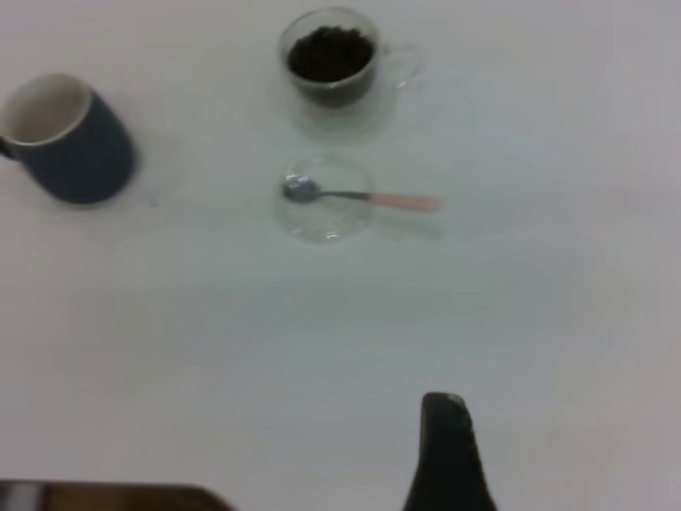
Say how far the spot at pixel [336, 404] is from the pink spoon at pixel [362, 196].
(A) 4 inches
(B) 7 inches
(B)
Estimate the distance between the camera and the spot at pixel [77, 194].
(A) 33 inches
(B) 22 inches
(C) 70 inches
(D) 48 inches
(B)
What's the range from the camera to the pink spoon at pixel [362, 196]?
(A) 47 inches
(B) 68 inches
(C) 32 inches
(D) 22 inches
(D)
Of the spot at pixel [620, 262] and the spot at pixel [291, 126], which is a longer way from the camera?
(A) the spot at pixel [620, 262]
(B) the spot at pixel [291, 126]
(B)
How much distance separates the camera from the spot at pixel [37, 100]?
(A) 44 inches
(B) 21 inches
(B)
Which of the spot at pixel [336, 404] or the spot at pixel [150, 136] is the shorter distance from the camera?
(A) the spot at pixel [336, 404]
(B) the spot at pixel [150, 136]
(A)
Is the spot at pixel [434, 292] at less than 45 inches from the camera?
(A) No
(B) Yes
(B)
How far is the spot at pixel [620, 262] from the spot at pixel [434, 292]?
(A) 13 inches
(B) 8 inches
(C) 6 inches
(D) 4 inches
(C)
